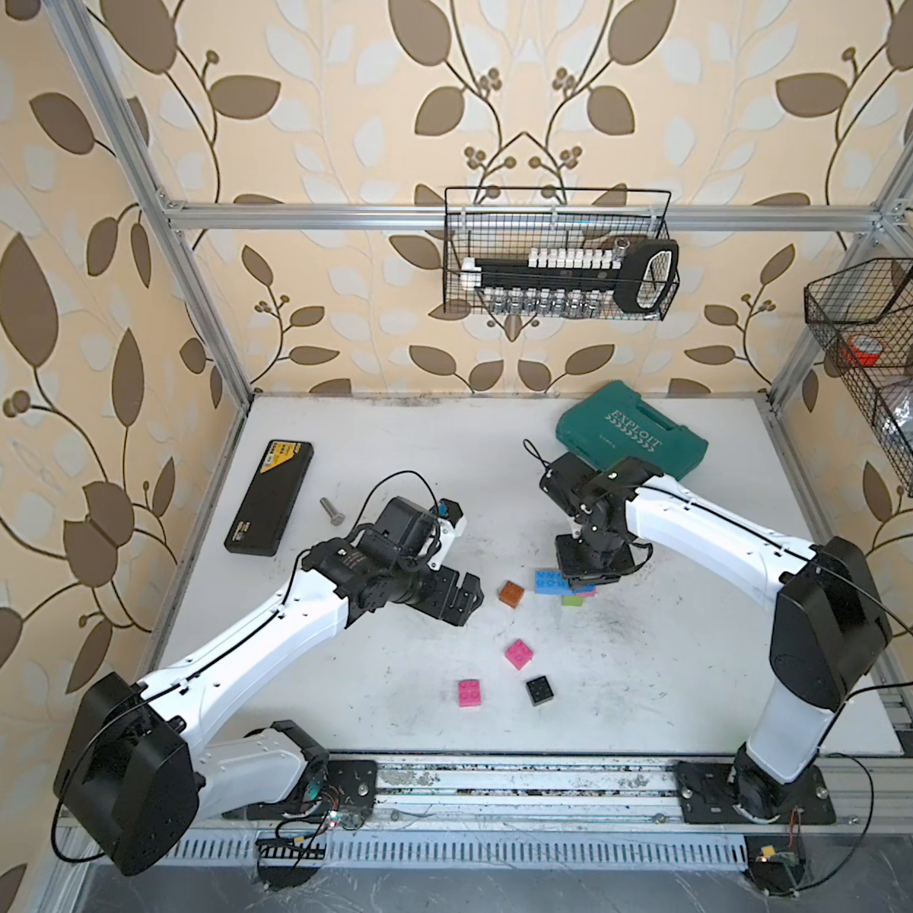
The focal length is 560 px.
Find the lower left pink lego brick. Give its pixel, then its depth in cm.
(471, 691), 82.5 cm
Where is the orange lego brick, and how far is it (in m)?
(510, 593), 0.930 m
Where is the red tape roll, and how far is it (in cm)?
(864, 351), 81.6 cm
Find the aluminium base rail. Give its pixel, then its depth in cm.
(413, 788), 76.5 cm
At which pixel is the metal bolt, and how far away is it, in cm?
(338, 519), 102.7 cm
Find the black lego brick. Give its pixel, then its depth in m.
(539, 688), 0.828 m
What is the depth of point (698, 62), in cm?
77.6
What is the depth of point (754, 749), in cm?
64.4
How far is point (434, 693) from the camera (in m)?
0.84
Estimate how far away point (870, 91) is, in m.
0.80
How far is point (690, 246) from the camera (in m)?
0.99
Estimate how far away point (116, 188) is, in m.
0.88
